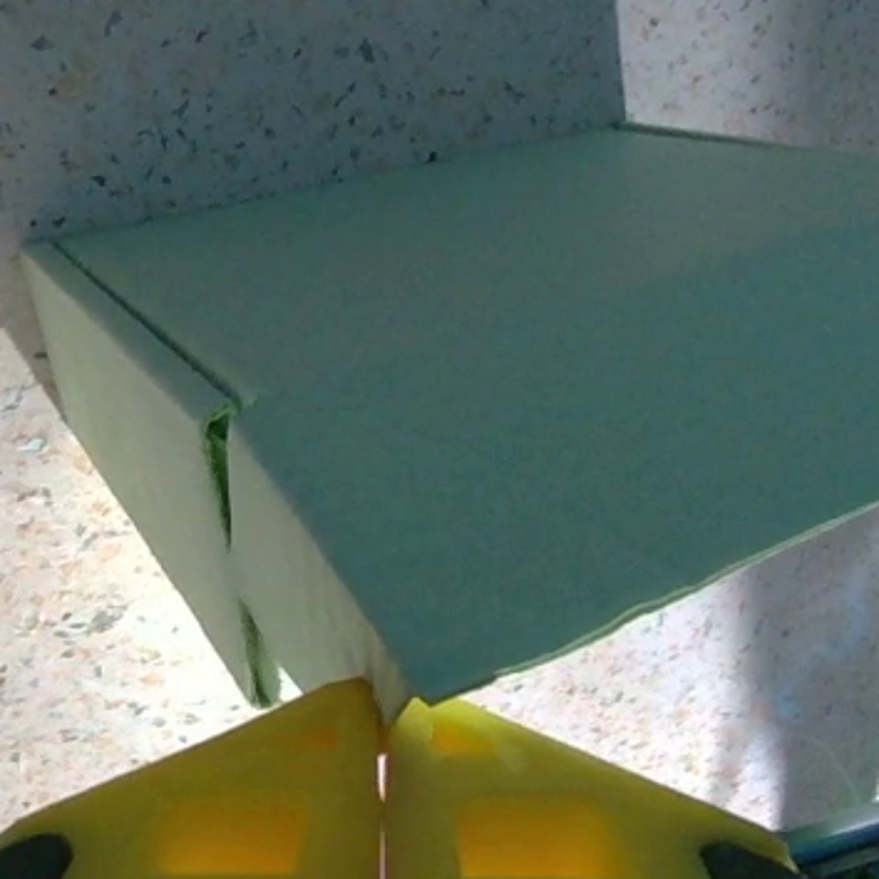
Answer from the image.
In gripper-forward terms, how far away is the paper box at column 428, row 423 from the tips, in cm? Leave out the unit.
3.0
What vertical correction in the tool frame aligns the tool tip with the paper box at column 428, row 423, in cm?
up 1.8
Sideways, where's the paper box at column 428, row 423 compared to the fingertips, in cm?
right 0.5
